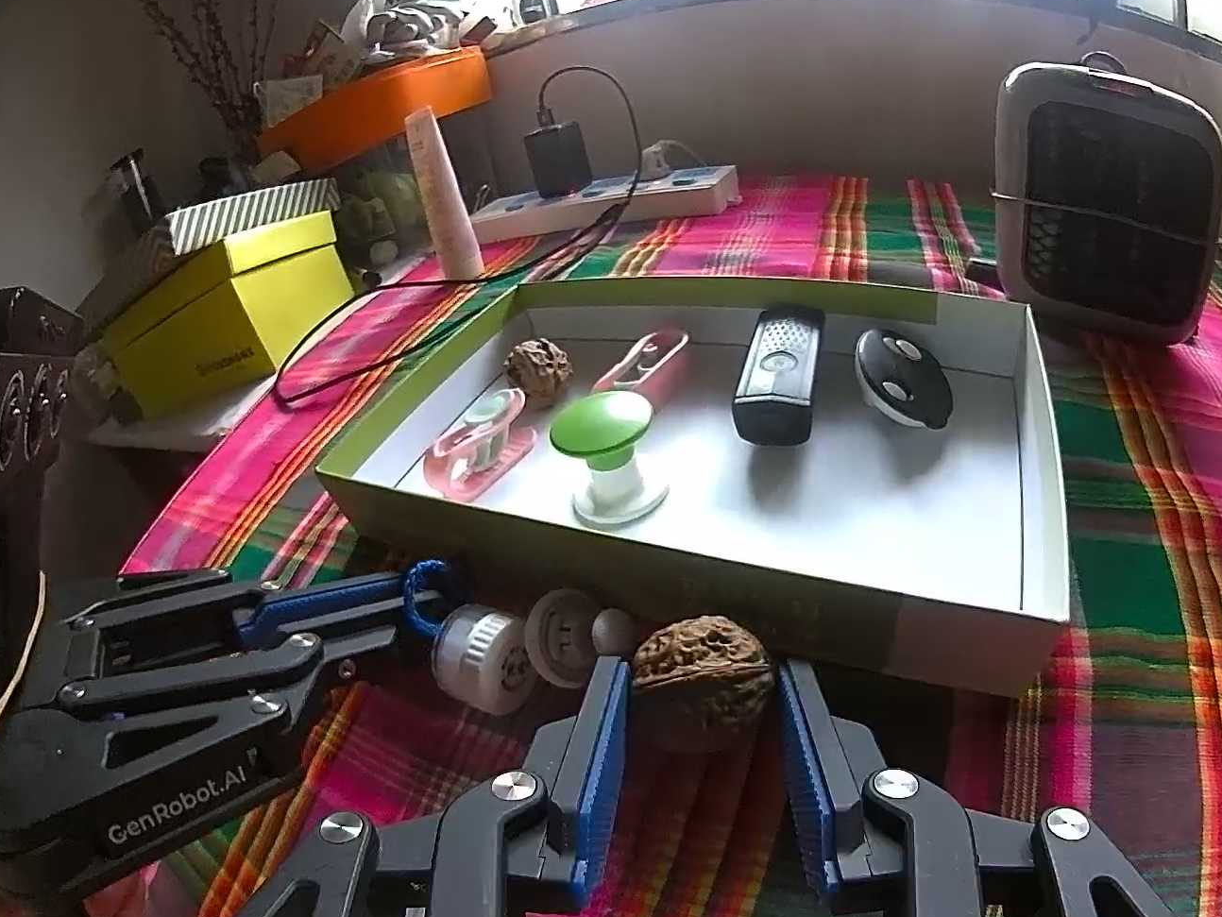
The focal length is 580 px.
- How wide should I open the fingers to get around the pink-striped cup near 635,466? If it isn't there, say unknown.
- unknown
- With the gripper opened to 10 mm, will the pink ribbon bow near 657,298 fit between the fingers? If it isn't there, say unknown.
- unknown
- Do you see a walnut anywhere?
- Yes.
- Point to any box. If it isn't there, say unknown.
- 1046,482
